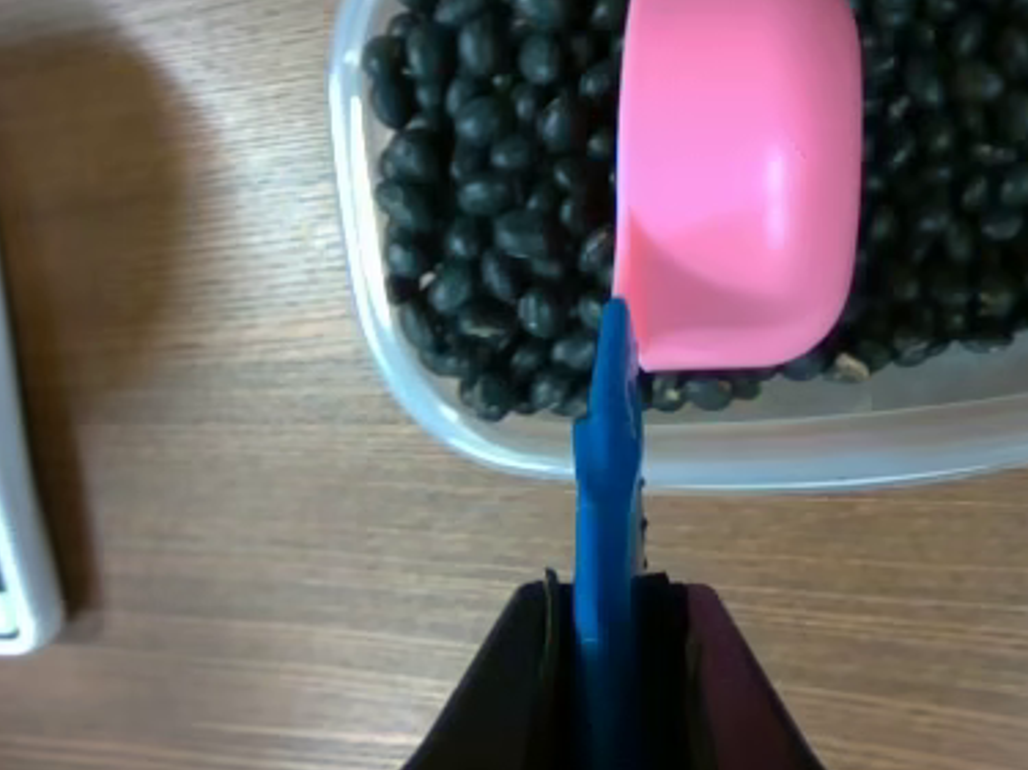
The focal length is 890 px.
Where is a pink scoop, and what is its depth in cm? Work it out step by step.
Pixel: (744, 53)
Opposite edges: (618, 154), (859, 159)
Size in the image = sqrt((859 - 618)**2 + (159 - 154)**2) = 241 px
Physical size ~ 3.6 cm
Depth = focal length * physical size / size in the image = 890 * 3.6 / 241 = 13.3 cm
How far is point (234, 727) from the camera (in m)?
0.287
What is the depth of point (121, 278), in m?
0.283
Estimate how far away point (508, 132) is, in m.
0.167
